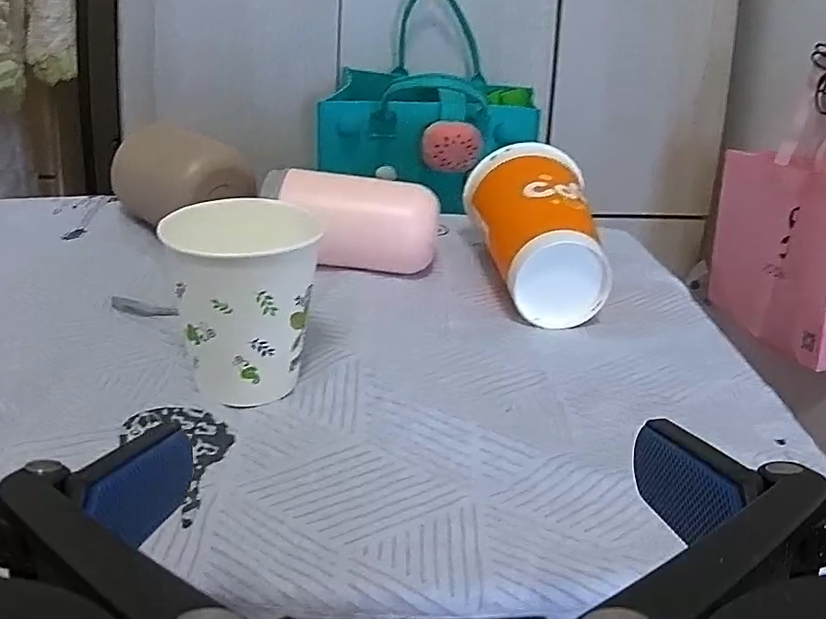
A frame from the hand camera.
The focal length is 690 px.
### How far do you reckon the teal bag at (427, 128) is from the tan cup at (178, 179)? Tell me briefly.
Roughly 47.9 centimeters in a straight line.

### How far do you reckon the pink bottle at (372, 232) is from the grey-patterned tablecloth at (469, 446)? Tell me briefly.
Roughly 18.3 centimeters in a straight line.

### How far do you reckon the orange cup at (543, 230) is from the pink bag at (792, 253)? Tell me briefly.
Roughly 64.5 centimeters in a straight line.

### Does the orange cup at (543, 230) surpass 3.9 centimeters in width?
yes

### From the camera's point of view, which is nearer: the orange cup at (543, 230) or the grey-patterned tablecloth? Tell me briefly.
I'd say the grey-patterned tablecloth.

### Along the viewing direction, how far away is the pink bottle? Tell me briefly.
It's roughly 43.5 centimeters from the lens.

